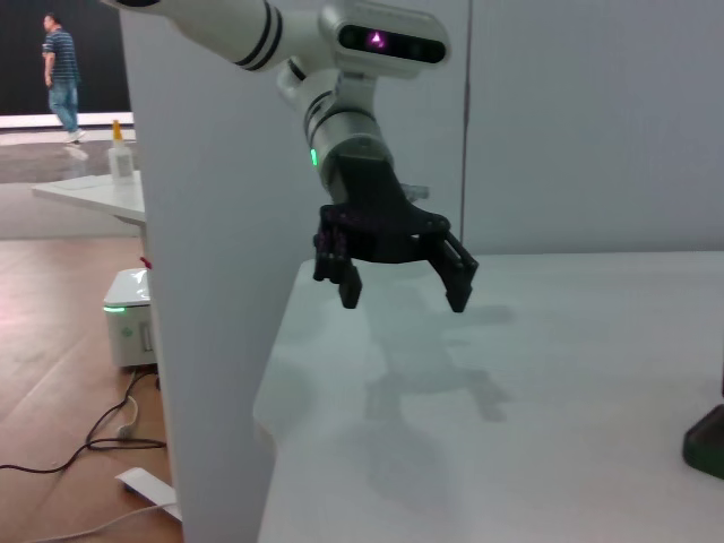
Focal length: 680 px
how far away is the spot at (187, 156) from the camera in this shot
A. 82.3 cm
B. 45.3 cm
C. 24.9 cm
A. 82.3 cm
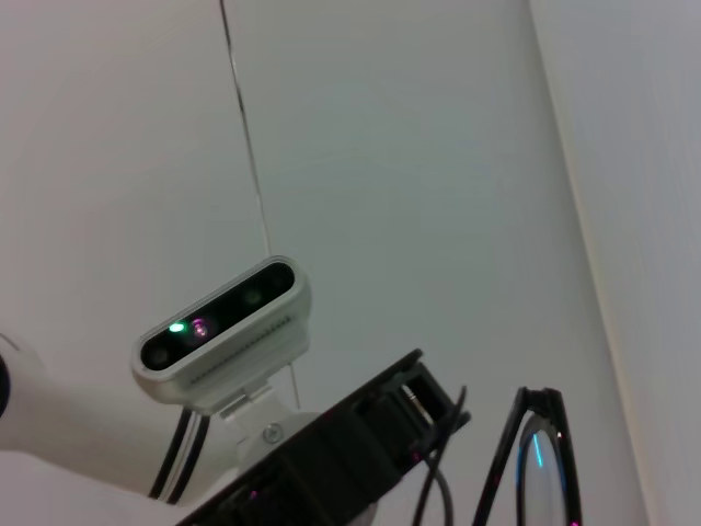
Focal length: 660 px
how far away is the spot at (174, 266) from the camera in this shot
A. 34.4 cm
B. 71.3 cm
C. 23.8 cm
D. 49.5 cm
B. 71.3 cm
